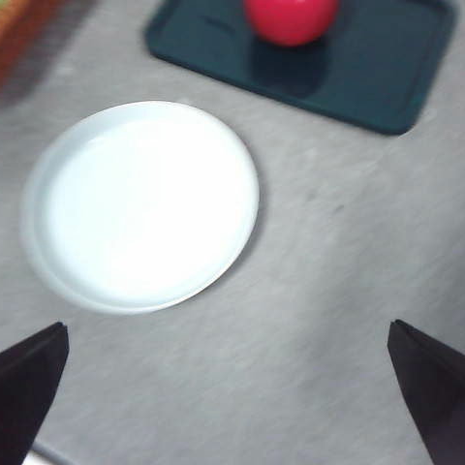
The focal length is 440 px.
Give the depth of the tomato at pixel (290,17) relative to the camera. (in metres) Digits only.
0.358

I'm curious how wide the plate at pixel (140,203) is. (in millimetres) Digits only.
199

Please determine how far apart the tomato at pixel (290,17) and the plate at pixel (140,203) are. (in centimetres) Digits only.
19.5

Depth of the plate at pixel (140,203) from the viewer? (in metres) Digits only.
0.362

